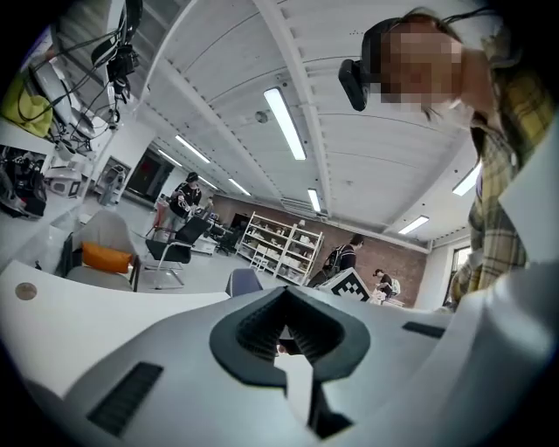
Prompt: Could you tell me how far apart the marker cube seen at (349,284) and the surface at (234,182) really are (feet)? Number only.
Response: 16.2

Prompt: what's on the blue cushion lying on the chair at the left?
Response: the cushion on that chair is actually orange, not blue, and there's nothing obvious on it.

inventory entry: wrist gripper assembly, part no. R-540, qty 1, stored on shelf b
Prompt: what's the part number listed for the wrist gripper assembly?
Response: the part number listed is R-540.

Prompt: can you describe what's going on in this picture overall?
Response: it's a wide fisheye view of a workshop or lab-like room, with a dark gripper in the foreground over a pale surface. a person in a plaid shirt stands close by on the right, and a few other people are further back near shelves and chairs. long bright lights run across a white ceiling.

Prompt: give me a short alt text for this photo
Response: fisheye view from a gripper in a busy indoor workspace with several people around.

Prompt: Let me know the depth of the marker cube seen at (349,284). Use feet. Number only.
Response: 0.6

Prompt: Give the depth of the surface at (386,167) relative to the camera. Use feet. Number only.
Response: 6.0

Prompt: depth of the surface at (300,188)
Use feet. Number only.
Response: 13.0

